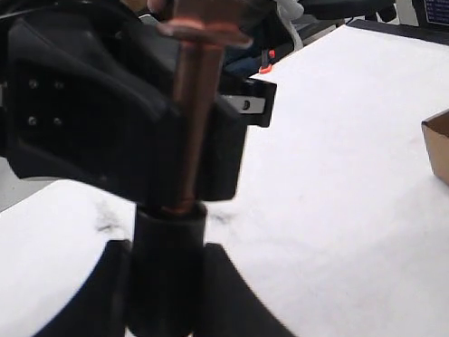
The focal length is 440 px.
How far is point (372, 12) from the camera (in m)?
1.519
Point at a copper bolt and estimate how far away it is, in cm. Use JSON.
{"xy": [205, 22], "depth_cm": 8.5}
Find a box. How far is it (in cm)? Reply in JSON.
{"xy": [435, 126], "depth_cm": 32.8}
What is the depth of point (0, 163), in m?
3.382
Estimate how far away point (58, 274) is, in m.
0.470
